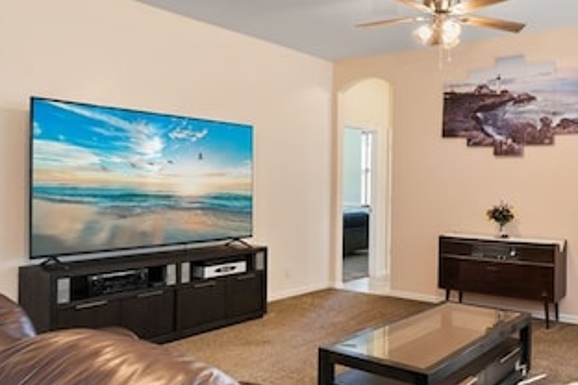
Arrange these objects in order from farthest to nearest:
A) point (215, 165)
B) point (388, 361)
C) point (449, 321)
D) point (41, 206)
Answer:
point (215, 165) → point (41, 206) → point (449, 321) → point (388, 361)

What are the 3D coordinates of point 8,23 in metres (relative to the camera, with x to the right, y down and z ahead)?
(-1.87, -1.18, 4.04)

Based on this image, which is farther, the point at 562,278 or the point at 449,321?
the point at 562,278

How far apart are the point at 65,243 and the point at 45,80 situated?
1.21 metres

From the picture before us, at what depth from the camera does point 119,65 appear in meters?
4.57

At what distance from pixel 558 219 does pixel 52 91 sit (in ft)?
14.4

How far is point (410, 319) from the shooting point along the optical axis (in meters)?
3.28

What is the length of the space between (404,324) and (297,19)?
9.78 ft

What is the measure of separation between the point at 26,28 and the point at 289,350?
301 centimetres

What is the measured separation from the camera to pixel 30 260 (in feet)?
13.4

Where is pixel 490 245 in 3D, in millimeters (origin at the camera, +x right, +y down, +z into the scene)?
(1947, 515, 4569)

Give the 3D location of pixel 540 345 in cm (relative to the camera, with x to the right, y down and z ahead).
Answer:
(203, 125, 374)

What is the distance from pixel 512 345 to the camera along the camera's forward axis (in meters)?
3.07

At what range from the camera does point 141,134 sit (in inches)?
176

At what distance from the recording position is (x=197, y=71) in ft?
16.5

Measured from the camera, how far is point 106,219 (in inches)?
169

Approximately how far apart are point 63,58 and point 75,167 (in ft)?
2.81

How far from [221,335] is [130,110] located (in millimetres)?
1998

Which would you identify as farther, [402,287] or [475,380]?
[402,287]

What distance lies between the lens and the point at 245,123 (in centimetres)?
538

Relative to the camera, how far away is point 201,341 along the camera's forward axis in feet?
14.1

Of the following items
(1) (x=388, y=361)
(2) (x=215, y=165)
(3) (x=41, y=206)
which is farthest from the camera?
(2) (x=215, y=165)

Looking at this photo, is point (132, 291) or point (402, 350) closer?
point (402, 350)
